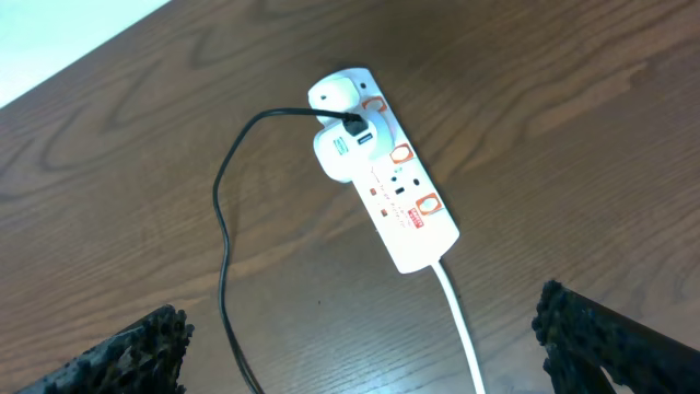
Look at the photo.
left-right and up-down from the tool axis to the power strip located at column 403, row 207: right: 5 cm; down: 7 cm
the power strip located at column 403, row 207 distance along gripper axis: 22 cm
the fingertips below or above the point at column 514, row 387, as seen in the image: above
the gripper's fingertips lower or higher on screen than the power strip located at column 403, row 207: lower
